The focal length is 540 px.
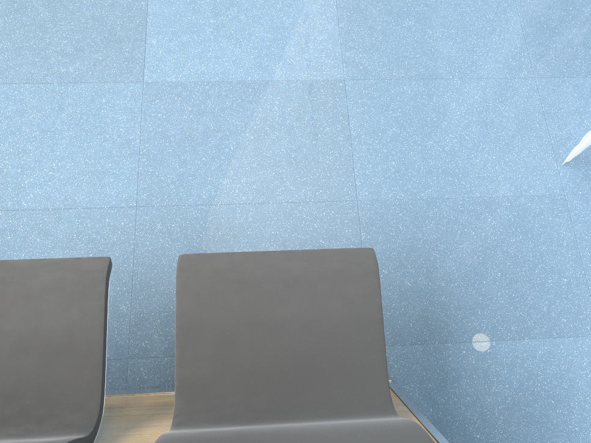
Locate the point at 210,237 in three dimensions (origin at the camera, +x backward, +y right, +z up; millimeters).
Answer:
(-1762, -276, -51)

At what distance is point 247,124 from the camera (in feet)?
6.31

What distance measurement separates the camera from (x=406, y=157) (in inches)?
75.3

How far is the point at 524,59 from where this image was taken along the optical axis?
2.10m

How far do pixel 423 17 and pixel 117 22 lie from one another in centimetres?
119

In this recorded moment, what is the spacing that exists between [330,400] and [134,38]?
152 cm

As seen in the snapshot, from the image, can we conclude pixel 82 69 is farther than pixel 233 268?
Yes

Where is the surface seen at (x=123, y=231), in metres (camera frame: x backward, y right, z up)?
(-1.75, -0.56, -0.03)

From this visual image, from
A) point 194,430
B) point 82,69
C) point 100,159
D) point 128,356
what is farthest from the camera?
point 82,69

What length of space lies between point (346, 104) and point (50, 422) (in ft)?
4.55

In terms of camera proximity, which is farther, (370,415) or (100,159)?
(100,159)

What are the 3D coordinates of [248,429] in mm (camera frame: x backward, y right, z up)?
(-1033, -90, -400)

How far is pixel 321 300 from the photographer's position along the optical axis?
1292mm

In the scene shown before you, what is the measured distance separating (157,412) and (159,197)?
0.72m

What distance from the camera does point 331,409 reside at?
1.20 m

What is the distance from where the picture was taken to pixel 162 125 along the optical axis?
6.25 ft

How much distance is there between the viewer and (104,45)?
2.01 metres

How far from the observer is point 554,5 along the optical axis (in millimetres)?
2211

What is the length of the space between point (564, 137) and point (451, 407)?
107cm

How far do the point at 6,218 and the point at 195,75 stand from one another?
2.65 ft

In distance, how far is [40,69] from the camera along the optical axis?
196 centimetres

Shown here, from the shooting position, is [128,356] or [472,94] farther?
[472,94]

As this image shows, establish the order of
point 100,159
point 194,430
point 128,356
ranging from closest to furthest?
point 194,430
point 128,356
point 100,159
